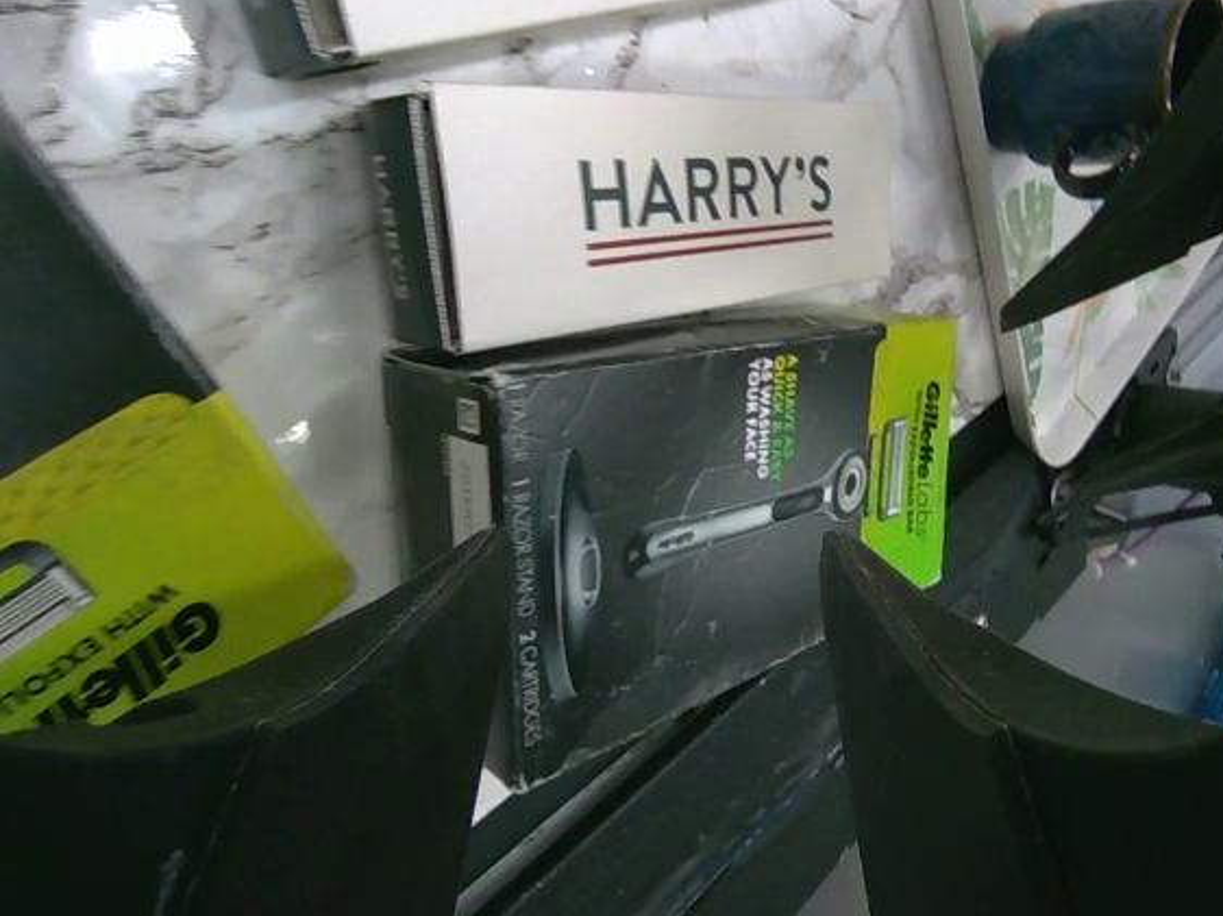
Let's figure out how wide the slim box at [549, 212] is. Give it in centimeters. 5.5 cm
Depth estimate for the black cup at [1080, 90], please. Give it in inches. The depth is 13.1 in.
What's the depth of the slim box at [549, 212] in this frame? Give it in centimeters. About 19.4 cm from the camera.
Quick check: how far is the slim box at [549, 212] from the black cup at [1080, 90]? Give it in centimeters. roughly 24.5 cm
